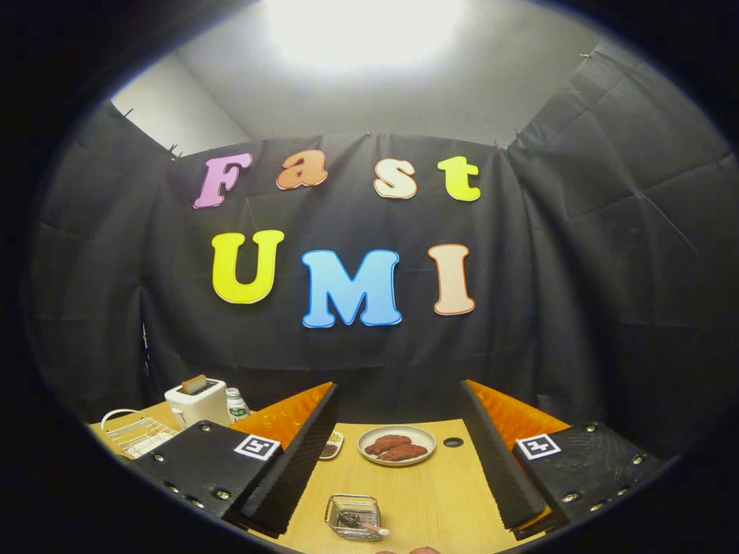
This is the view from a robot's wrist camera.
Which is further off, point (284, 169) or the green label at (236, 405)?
point (284, 169)
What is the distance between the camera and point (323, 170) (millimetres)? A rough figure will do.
approx. 944 mm
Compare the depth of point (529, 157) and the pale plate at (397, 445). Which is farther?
point (529, 157)
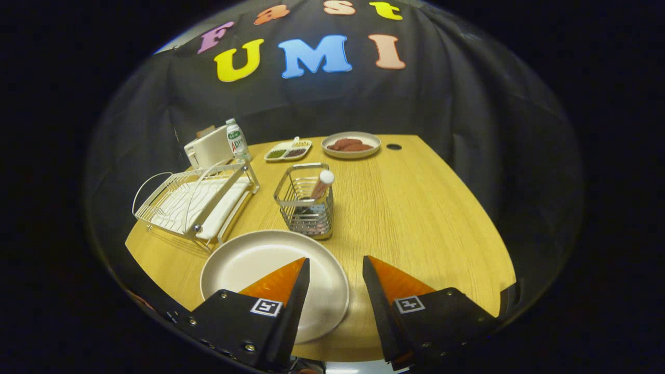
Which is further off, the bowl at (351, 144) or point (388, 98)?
point (388, 98)
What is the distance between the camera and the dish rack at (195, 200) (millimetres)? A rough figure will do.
approx. 392 mm
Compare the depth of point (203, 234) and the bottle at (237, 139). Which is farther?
the bottle at (237, 139)
